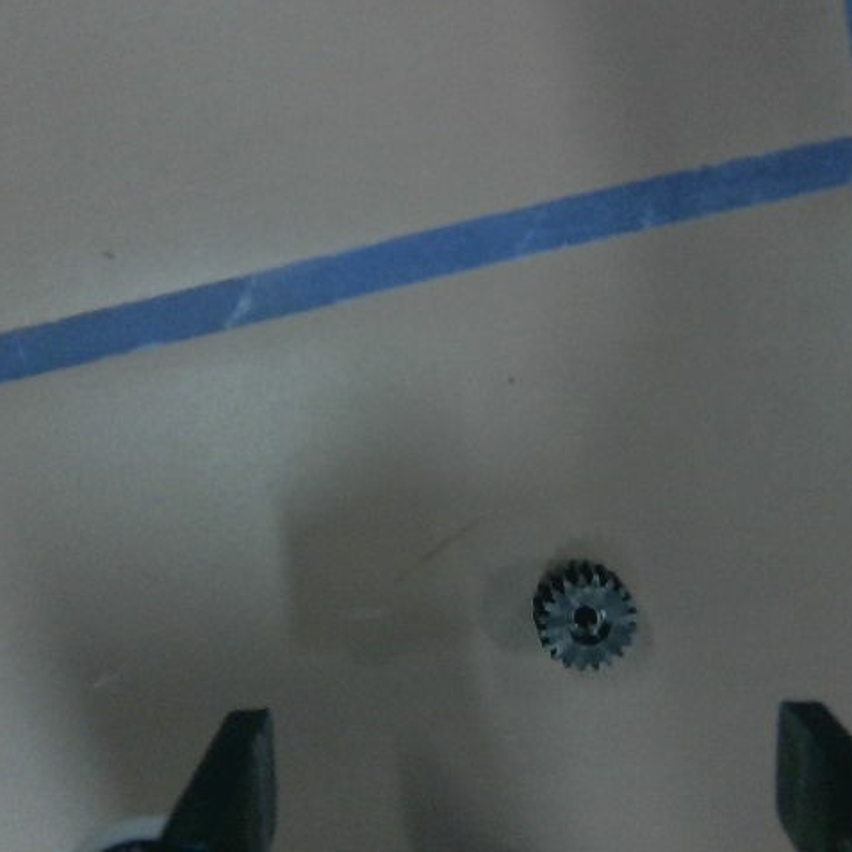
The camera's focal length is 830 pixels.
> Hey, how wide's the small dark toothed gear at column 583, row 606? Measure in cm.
2.3
